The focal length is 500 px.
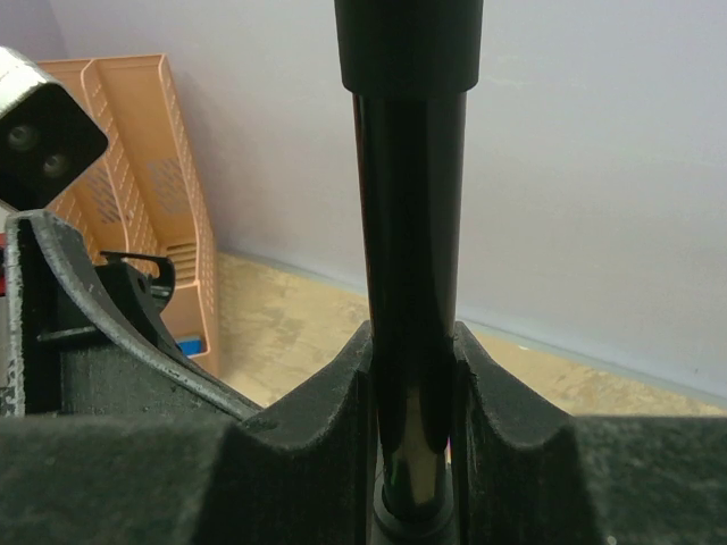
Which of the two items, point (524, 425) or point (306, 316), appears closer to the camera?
point (524, 425)

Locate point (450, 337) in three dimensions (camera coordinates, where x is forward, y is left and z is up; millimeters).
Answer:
(107, -19, -14)

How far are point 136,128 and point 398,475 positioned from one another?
67.5cm

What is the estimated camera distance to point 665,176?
42.7 cm

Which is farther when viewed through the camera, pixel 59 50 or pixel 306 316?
pixel 59 50

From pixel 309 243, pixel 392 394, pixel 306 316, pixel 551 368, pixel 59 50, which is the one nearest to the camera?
pixel 392 394

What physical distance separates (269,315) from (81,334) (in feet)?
1.626

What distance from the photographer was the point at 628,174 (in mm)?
444

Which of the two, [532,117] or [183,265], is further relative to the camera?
[183,265]

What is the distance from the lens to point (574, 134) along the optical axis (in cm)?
45.5

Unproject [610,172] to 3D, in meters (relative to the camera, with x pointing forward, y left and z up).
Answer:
(0.452, -0.238, 0.097)

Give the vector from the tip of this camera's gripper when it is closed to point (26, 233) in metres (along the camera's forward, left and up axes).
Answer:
(0.006, 0.113, 0.029)

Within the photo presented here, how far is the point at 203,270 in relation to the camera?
609 millimetres

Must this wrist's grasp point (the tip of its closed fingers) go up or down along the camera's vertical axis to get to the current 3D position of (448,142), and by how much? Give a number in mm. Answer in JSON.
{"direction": "up", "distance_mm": 39}

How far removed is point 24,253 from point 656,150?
0.464 m

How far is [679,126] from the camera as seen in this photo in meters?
0.403

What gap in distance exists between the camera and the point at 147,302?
202 millimetres

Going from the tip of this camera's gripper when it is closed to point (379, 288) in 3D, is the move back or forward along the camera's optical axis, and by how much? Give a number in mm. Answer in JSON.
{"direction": "back", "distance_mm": 51}

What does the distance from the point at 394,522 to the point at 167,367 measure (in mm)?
80

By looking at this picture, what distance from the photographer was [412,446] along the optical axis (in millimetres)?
120

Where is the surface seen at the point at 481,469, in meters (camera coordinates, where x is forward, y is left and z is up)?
(0.074, -0.018, -0.030)

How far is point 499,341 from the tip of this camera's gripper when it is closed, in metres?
0.455

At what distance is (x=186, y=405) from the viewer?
14.9 cm

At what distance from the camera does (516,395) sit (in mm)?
86

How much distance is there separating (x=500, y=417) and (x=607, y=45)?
1.446 feet

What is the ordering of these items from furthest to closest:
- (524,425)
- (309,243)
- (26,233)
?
(309,243)
(26,233)
(524,425)

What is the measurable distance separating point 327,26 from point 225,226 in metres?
0.364
